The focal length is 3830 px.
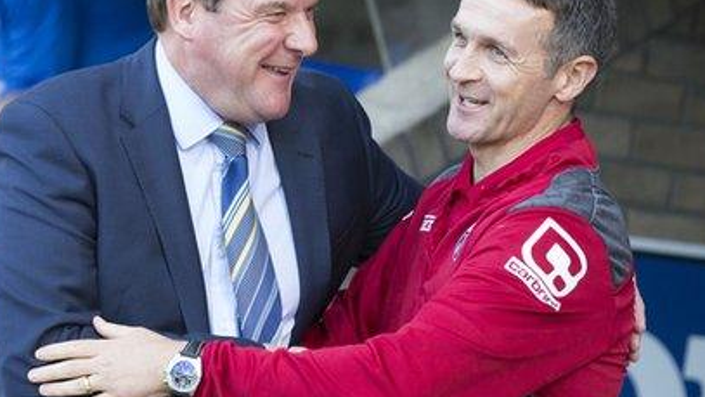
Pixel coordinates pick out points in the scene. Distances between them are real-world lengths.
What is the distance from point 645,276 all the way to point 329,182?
208cm

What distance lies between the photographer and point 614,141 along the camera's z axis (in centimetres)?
998

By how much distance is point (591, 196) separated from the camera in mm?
5592

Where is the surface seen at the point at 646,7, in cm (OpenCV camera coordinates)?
(76, -49, 988)

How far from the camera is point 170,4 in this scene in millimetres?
5837

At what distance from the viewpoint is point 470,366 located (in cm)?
534

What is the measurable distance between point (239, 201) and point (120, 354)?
0.55 metres

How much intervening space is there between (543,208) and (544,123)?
1.42 ft

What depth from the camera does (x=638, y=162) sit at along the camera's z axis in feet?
33.0

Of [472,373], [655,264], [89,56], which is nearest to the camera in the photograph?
[472,373]

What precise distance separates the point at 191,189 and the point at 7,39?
6.55 metres

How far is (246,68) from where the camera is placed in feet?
19.1

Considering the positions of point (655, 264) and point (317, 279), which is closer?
point (317, 279)

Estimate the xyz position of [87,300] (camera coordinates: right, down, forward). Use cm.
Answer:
(-38, 15, 553)

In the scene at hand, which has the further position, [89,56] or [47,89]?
[89,56]

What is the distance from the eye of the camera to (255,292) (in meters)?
5.80

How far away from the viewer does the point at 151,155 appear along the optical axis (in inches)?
224

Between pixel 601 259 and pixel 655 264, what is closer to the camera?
pixel 601 259

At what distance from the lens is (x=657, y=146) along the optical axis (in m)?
10.1

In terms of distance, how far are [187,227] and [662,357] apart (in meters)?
2.83

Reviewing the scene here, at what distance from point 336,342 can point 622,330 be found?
2.09ft

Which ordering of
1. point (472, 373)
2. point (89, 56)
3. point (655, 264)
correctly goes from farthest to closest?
point (89, 56) → point (655, 264) → point (472, 373)

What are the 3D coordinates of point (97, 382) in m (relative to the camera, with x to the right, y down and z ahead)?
(-0.36, 0.26, 5.37)
